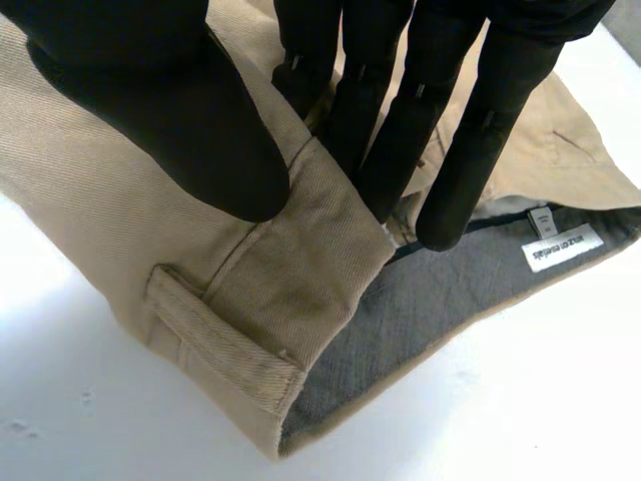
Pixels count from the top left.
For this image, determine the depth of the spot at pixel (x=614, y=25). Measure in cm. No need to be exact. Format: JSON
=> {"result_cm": 57}
